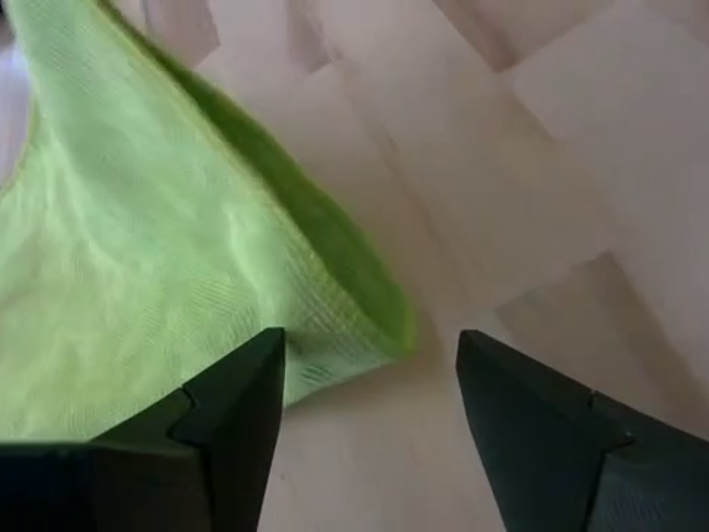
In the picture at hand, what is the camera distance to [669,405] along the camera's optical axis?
10.2 centimetres

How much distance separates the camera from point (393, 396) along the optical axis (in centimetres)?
12.8

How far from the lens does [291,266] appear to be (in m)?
0.12

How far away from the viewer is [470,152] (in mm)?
149

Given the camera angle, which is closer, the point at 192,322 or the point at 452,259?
the point at 452,259

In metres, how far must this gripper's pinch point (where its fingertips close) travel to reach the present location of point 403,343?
0.02

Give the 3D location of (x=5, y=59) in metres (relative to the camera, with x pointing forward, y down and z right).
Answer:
(0.384, -0.171, -0.290)

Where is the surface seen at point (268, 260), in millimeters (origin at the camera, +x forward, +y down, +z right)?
(127, -1, -23)

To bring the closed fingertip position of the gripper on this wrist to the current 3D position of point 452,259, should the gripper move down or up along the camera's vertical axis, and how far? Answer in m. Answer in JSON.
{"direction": "up", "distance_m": 0.022}

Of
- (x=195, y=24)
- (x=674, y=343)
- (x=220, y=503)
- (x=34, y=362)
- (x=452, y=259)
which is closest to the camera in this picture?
(x=220, y=503)

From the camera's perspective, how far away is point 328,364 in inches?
4.97

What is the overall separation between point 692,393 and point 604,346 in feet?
0.06

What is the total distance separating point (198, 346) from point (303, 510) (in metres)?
0.06

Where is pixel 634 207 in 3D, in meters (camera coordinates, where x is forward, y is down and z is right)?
(0.121, -0.015, 0.070)

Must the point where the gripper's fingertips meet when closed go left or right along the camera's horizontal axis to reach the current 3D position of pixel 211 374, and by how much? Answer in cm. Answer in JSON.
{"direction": "left", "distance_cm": 2.9}

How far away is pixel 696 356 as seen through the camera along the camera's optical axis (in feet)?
0.34

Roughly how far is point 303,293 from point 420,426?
4.5cm

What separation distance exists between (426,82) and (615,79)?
2.34 inches

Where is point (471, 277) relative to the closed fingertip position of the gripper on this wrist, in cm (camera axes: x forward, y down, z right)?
(2.3, -1.7, 2.6)

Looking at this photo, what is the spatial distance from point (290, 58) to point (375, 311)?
138 millimetres

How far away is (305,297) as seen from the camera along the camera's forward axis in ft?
0.39

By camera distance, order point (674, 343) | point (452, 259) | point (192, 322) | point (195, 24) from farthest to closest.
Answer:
1. point (195, 24)
2. point (192, 322)
3. point (452, 259)
4. point (674, 343)

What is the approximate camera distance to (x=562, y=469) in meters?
0.07

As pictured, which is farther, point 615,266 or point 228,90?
point 228,90

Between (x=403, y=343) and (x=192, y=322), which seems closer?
(x=403, y=343)

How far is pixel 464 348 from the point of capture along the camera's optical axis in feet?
0.32

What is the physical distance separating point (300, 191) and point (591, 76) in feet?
0.30
